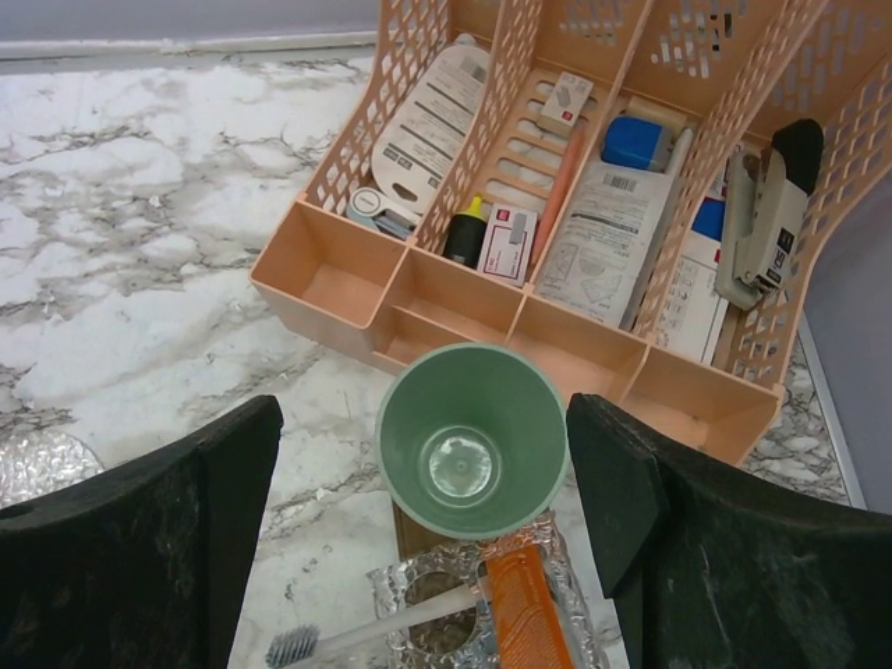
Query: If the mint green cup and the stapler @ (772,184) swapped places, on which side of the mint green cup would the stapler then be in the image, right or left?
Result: left
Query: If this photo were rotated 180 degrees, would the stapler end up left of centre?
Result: yes
